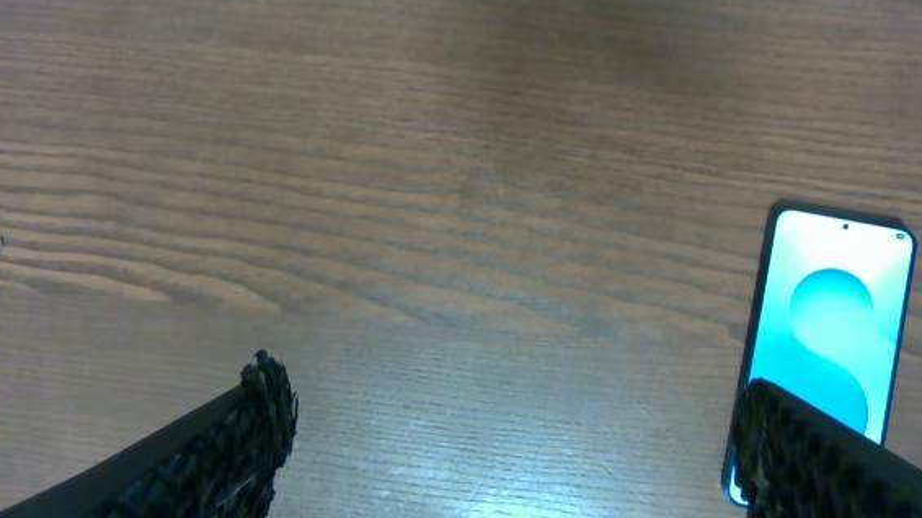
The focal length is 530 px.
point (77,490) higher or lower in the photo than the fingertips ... lower
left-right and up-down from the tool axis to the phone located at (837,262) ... 17 cm to the right, 7 cm down
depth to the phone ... 28 cm
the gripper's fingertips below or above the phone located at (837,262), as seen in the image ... below
